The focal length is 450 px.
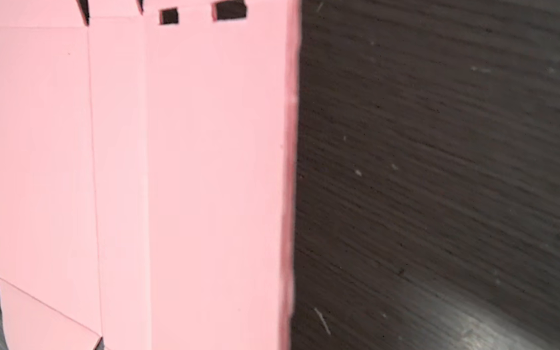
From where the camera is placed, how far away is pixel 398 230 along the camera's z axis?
0.452ft

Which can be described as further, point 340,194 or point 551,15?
point 340,194

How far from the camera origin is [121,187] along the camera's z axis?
0.169 m

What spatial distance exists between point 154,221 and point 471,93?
10.8 centimetres

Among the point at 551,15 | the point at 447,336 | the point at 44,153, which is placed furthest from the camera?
the point at 44,153

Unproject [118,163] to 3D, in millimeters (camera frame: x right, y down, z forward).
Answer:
(-60, -4, 167)

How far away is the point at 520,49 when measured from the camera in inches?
4.47

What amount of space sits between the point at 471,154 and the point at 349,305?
61 mm

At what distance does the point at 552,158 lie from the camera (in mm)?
113

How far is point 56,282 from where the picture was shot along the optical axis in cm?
21.7

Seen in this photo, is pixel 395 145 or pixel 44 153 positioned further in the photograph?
pixel 44 153

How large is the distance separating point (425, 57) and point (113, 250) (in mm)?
136

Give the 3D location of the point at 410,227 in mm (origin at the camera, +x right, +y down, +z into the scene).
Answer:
(39, 15, 136)

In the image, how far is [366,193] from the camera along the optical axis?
142 mm

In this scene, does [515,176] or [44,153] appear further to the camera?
[44,153]

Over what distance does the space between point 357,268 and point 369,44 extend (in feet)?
0.219

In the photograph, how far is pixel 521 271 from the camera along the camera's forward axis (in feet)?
0.397

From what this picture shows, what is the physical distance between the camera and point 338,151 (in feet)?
0.475

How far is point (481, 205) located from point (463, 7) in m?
0.051

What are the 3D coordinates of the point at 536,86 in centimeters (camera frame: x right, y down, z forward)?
(6.5, -2.1, 11.3)

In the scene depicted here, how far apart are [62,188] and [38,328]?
81mm

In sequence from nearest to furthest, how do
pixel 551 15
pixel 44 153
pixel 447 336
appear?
1. pixel 551 15
2. pixel 447 336
3. pixel 44 153

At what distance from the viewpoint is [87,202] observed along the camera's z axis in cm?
19.2
